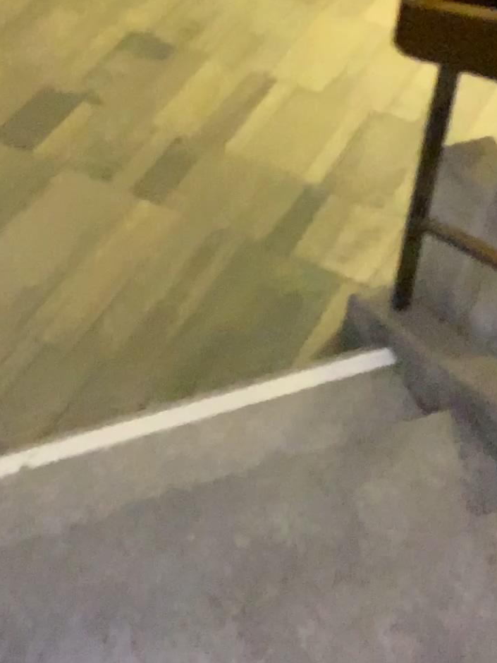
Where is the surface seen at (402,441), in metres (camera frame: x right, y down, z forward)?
(0.33, 0.23, 2.43)

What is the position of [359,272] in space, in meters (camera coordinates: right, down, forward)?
(0.30, -0.16, 3.08)

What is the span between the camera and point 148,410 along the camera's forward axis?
268 cm

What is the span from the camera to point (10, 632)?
78.1 inches

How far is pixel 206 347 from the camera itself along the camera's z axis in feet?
9.32

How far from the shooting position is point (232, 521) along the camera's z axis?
2.19 metres

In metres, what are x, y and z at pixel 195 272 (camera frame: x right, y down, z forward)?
(-0.14, -0.16, 3.02)

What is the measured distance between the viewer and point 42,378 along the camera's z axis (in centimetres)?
276

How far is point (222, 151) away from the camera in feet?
11.1

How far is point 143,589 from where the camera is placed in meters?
2.06

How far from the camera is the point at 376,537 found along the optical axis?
213cm

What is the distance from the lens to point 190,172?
3.30 m
